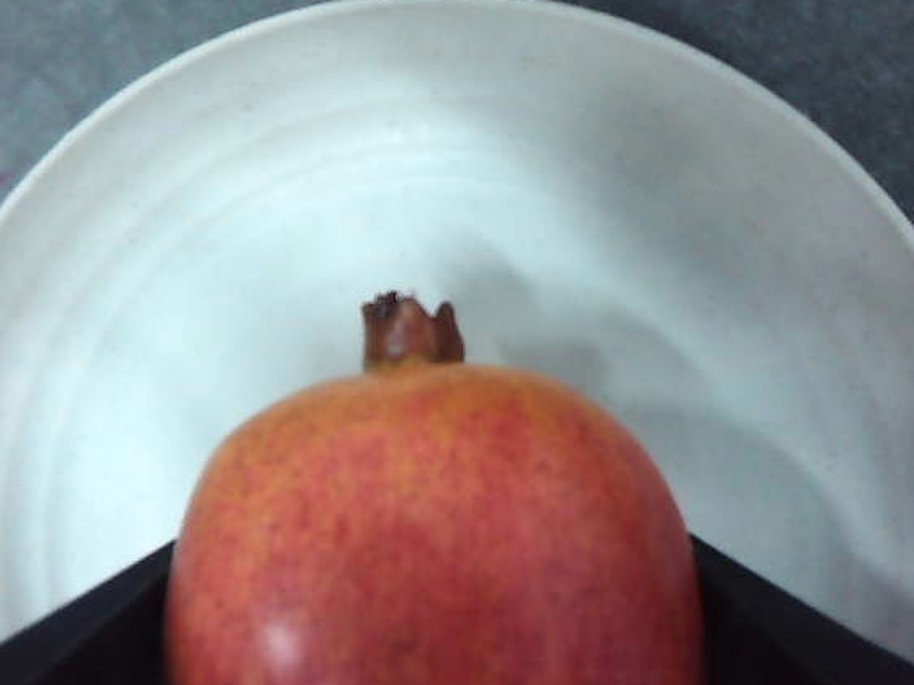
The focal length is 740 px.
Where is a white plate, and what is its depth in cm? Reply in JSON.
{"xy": [640, 231], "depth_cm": 14.5}
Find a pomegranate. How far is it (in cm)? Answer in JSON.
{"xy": [434, 574], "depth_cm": 7.9}
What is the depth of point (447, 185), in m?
0.149
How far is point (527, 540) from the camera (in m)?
0.081
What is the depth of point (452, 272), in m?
0.152
